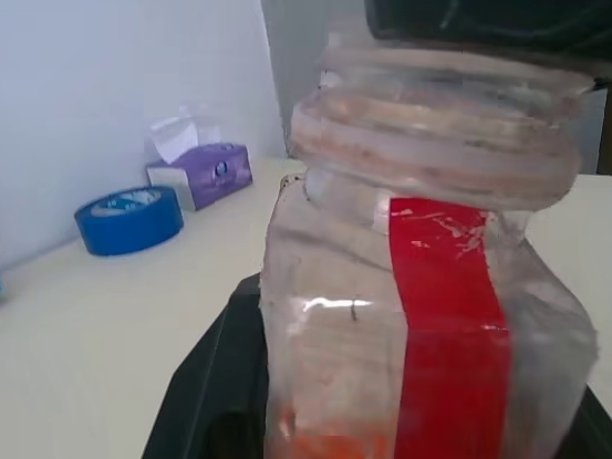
farthest of the point at (148, 256) and the point at (277, 89) = point at (277, 89)
camera-to-point at (136, 220) distance (cm) = 50.1
camera range to the point at (411, 196) (cm) = 6.1
viewer distance to the point at (276, 382) (cm) = 6.0
